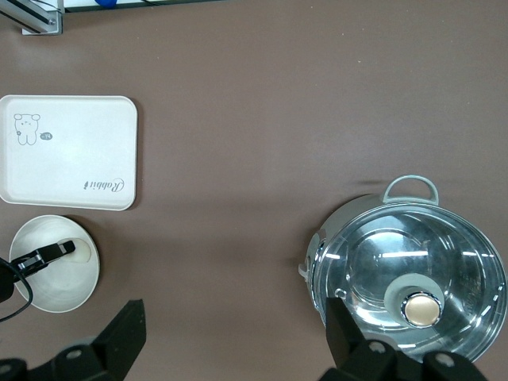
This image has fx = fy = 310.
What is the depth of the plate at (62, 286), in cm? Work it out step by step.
Actual size ≈ 19.7 cm
Edges: (34, 218), (79, 305)
Size in pixels = √((79 - 34)² + (305 - 218)²) = 98 px
Depth = focal length × actual size / size in pixels = 310 × 19.7 / 98 = 62.3 cm
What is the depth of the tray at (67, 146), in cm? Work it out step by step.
Actual size ≈ 22.0 cm
Edges: (67, 206), (68, 96)
Size in pixels = √((68 - 67)² + (206 - 96)²) = 110 px
Depth = focal length × actual size / size in pixels = 310 × 22.0 / 110 = 62.0 cm
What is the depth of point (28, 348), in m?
0.655
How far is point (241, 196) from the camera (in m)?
0.568
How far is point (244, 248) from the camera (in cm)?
57.2
